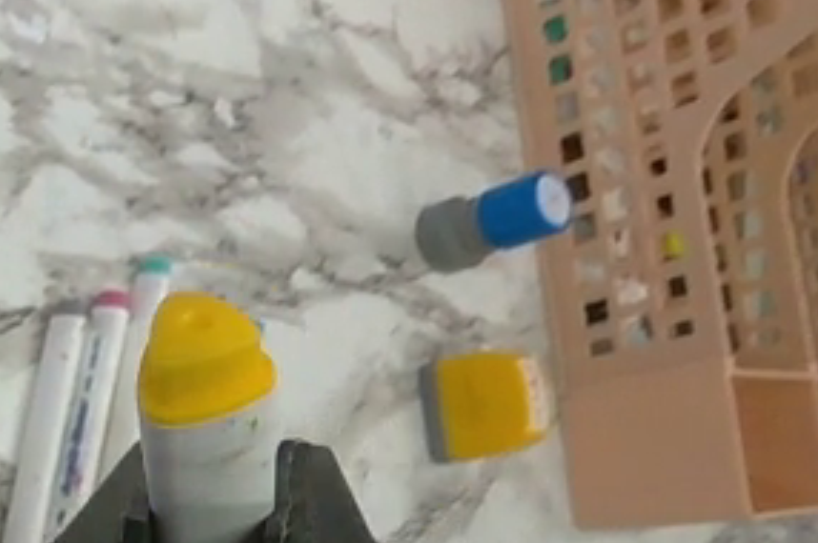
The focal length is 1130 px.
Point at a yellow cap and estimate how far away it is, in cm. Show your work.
Pixel: (204, 370)
Endpoints: (144, 358), (267, 358)
Apparent size = 267 - 144 = 123 px
Physical size ≈ 1.2 cm
Depth = focal length · physical size / apparent size = 1130 · 1.2 / 123 = 11.0 cm
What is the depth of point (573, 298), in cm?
54.2
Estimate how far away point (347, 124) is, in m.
0.49
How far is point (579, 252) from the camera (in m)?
0.54
